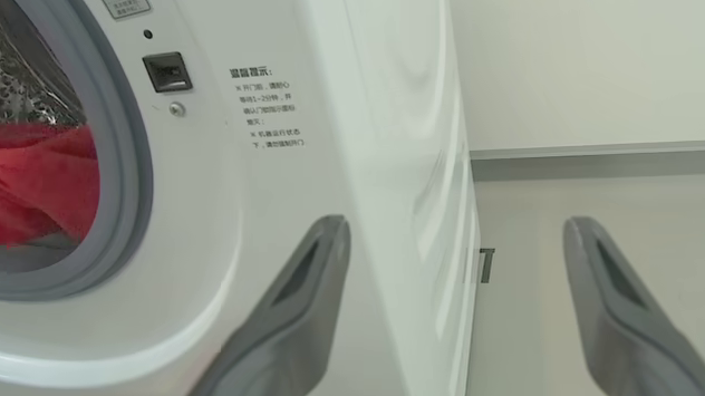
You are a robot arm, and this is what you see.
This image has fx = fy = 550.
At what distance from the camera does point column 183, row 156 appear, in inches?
It's about 14.1 in away.
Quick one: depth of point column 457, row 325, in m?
0.620 m from the camera.
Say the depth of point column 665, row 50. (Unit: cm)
About 83.6 cm from the camera.
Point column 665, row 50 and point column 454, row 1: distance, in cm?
Approximately 35.2 cm.
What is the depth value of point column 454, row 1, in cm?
About 88.4 cm from the camera.
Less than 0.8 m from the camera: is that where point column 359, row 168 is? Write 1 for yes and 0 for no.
1
